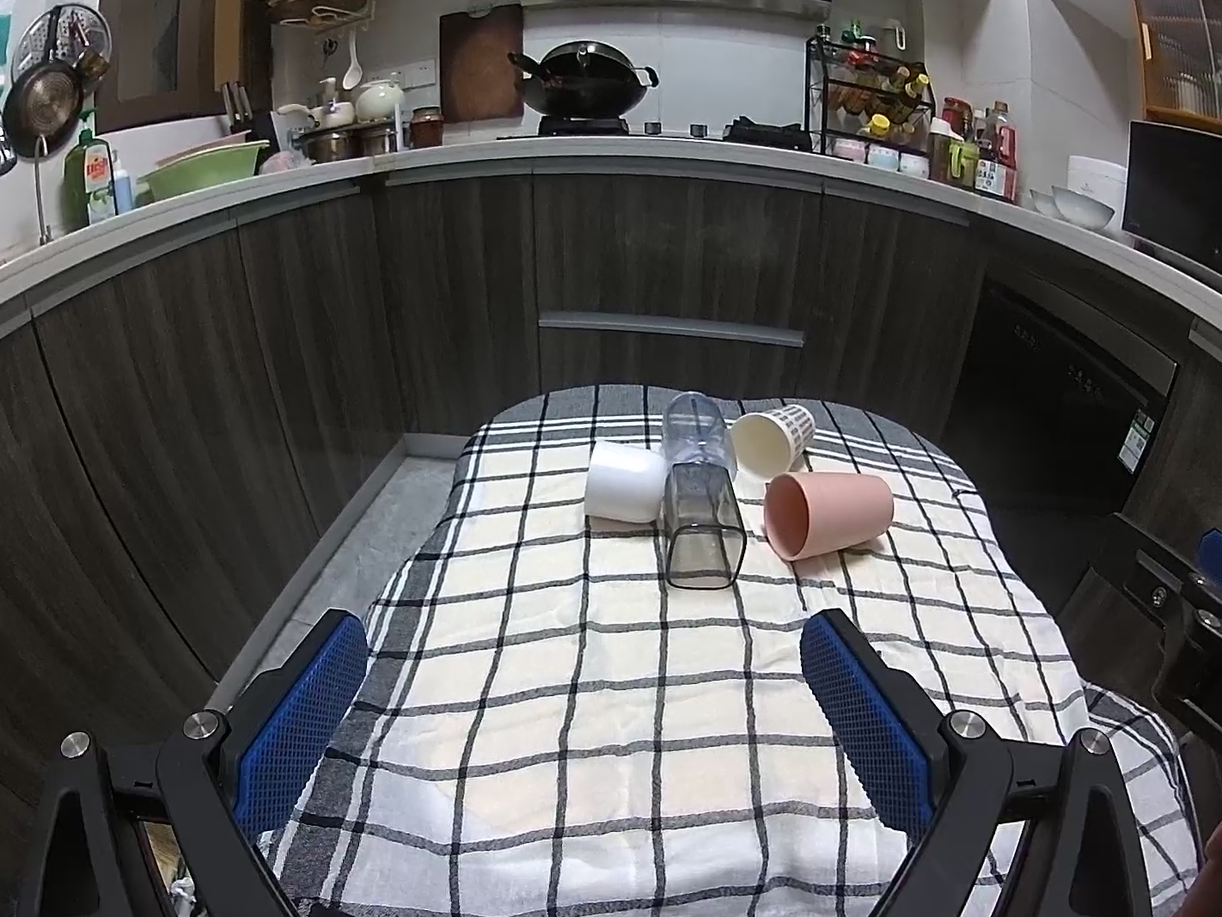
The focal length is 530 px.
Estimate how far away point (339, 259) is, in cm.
96.7
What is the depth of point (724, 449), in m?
0.50
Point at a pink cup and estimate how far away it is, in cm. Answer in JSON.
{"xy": [815, 515], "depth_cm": 38.9}
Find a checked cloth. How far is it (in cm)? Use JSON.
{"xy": [577, 754], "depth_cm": 28.7}
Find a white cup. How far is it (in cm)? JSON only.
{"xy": [625, 483], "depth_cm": 43.9}
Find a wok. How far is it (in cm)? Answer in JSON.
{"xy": [577, 80], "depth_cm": 96.4}
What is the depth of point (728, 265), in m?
1.01
